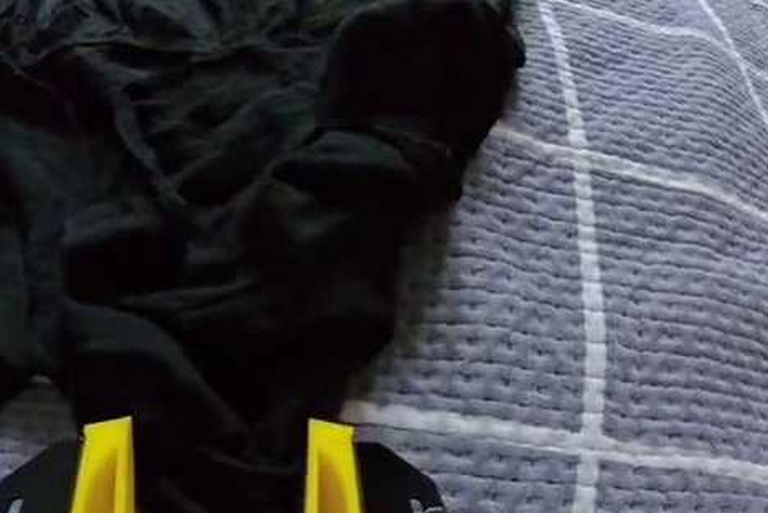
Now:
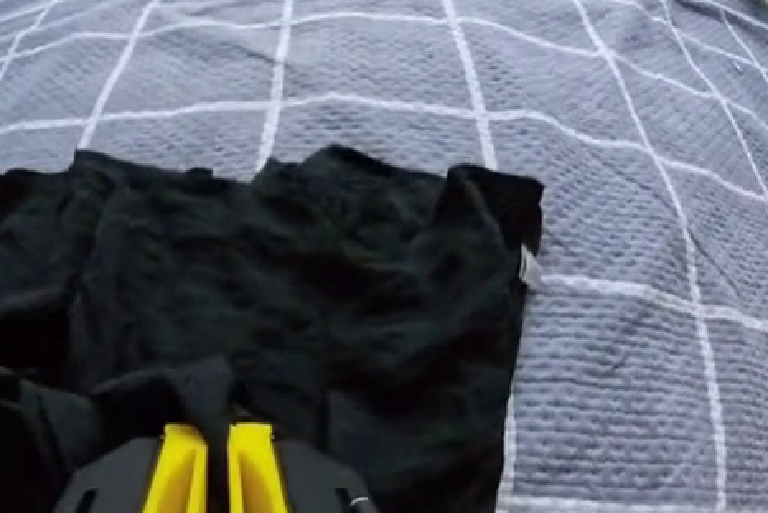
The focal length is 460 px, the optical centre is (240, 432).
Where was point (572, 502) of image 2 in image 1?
[600, 10]
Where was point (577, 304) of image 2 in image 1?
out of view
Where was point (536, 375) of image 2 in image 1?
out of view
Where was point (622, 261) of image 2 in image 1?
out of view
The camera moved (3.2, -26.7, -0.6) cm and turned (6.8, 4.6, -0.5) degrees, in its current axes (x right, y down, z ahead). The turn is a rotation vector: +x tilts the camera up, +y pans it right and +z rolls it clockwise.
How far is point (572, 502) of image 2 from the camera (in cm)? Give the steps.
Same point in image 1: (600, 10)
Lens distortion: too large to triangulate
Depth ≈ 20.2 cm
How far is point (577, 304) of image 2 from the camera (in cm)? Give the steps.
Same point in image 1: out of view, so can't triangulate
Depth ≈ 22.2 cm
